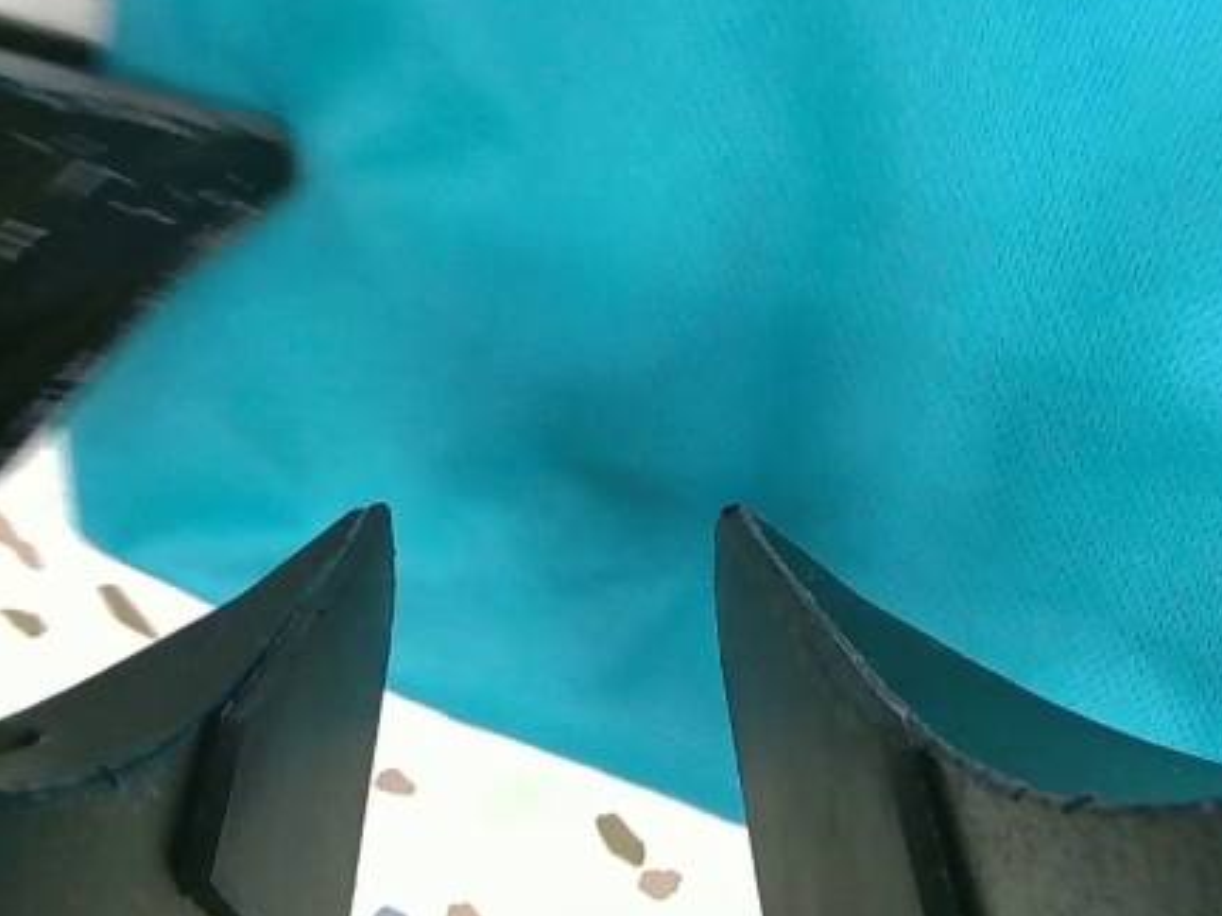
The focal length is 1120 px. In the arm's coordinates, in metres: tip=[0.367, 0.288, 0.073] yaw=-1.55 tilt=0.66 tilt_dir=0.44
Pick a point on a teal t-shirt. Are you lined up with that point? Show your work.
Teal t-shirt: at (823, 100)
Where the gripper would land if lowered straight down: (620, 451)
Error right in the image ≈ 0.029 m
Error up in the image ≈ 0.056 m
Image right, in the arm's axes = (cos(yaw), sin(yaw)) = (cos(-1.55), sin(-1.55)) = (0.021, -1.000)
Image up, in the arm's axes = (-sin(yaw), cos(yaw)) = (1.000, 0.021)
Move = error right * image right + error up * image up = 0.029 * (0.021, -1.000) + 0.056 * (1.000, 0.021) = (0.057, -0.028) m
Goal = tip + move = (0.367, 0.288) + (0.057, -0.028) = (0.424, 0.260) m
Length of the move = sqrt(0.057^2 + (-0.028)^2) = 0.064 m
Lined up (within 0.02 m)? 0.064 >= 0.02, so no
